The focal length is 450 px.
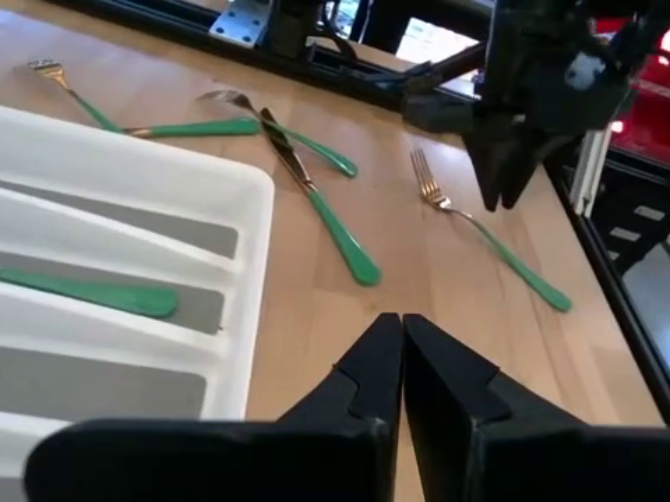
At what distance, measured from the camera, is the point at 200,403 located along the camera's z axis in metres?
0.238

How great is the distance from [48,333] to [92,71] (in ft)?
0.962

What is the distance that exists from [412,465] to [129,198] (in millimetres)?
255

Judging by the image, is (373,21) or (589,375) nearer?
(589,375)

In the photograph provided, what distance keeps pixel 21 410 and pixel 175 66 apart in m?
0.372

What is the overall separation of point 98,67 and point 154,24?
10.3cm

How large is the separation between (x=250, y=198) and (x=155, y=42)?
0.289 metres

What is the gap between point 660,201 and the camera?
1.972ft

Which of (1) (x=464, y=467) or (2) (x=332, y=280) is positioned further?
(2) (x=332, y=280)

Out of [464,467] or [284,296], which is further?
[284,296]

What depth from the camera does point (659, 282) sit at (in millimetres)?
1933

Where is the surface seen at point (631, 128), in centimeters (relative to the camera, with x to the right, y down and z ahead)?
(134.7, -55.4, 200.8)

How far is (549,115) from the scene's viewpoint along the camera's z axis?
12.20 inches

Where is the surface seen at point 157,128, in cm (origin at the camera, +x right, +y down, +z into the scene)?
(-15.1, -10.4, 38.8)

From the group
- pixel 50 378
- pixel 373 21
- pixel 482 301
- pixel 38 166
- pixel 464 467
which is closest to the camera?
pixel 464 467

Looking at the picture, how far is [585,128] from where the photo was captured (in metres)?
0.309

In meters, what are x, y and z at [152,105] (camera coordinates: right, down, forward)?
(-0.166, -0.133, 0.414)

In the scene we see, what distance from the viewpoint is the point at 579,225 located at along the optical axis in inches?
19.44

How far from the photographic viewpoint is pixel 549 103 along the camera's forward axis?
1.009 ft

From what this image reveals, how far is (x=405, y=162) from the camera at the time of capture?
0.477 m

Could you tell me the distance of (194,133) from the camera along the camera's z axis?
0.403 meters

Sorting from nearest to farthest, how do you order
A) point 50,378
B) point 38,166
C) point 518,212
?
point 50,378, point 38,166, point 518,212

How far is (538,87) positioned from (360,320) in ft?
0.666
